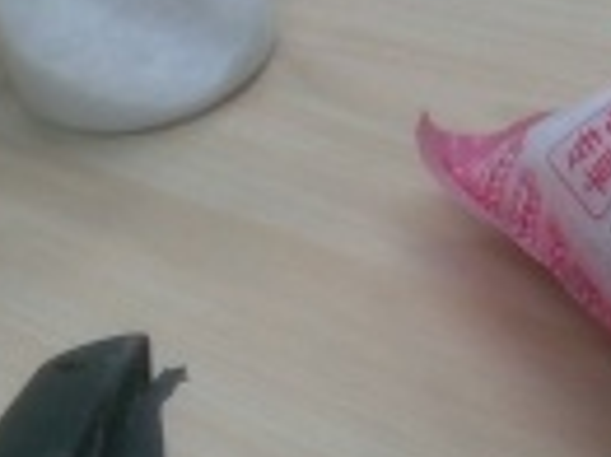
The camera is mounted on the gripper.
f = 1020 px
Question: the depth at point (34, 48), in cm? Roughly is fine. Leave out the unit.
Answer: 28

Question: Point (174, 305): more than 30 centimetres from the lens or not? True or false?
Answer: false

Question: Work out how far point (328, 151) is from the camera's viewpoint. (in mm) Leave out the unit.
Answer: 269

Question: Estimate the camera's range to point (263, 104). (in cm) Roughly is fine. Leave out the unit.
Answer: 29

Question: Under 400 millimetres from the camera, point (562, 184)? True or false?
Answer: true

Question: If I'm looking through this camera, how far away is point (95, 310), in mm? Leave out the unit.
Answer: 239

